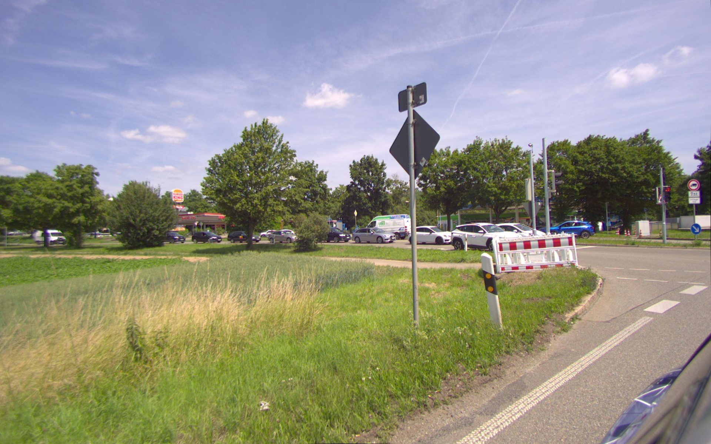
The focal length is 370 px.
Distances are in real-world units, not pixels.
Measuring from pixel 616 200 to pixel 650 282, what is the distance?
4064cm

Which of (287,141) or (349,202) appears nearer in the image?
(287,141)

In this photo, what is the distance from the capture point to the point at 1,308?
968 centimetres

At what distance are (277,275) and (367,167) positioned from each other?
40.5m

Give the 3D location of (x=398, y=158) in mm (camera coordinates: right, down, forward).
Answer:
(591, -707, 4535)

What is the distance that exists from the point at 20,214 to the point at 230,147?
1171 inches

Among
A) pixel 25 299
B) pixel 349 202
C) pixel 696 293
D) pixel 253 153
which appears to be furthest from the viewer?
pixel 349 202

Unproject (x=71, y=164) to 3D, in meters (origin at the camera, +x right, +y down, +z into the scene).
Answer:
(-31.66, -5.82, 41.69)

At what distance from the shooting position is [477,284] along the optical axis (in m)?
10.5

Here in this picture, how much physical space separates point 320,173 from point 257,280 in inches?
1711

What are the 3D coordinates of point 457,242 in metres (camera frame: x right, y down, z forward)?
(6.63, 1.49, 22.79)

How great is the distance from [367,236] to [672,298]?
2795 cm

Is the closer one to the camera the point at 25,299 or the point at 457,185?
the point at 25,299

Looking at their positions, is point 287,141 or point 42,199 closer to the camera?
point 287,141

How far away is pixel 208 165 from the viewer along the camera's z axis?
3148cm

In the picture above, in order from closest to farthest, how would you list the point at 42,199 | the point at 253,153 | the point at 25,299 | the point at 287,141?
the point at 25,299 < the point at 253,153 < the point at 287,141 < the point at 42,199

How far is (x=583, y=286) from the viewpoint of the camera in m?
6.96

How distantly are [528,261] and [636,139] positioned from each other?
142 feet

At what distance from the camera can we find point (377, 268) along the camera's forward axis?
16413 mm

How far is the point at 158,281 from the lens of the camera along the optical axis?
14.2 m

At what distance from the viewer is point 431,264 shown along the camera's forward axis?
17.1 m

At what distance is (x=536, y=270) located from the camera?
11.4 metres

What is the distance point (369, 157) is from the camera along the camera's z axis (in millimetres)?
53056
